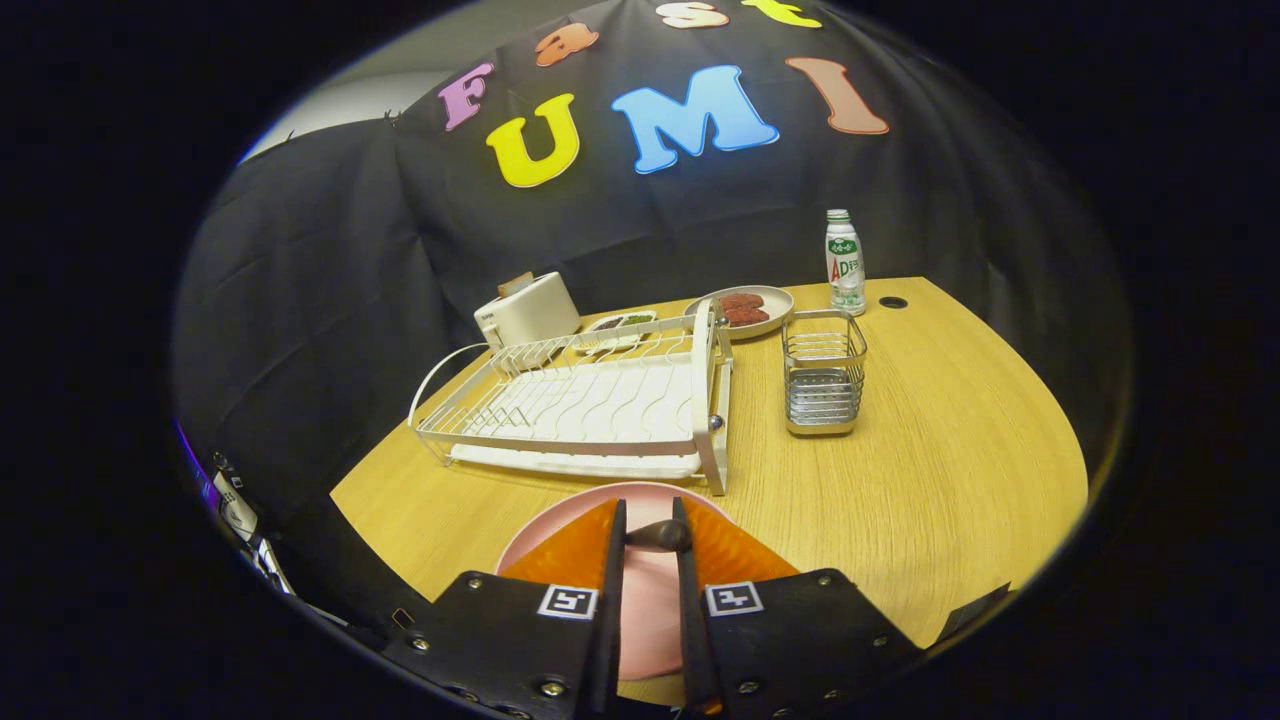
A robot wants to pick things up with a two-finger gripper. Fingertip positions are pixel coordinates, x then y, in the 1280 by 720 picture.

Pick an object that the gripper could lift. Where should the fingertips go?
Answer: [[782, 382], [866, 380]]

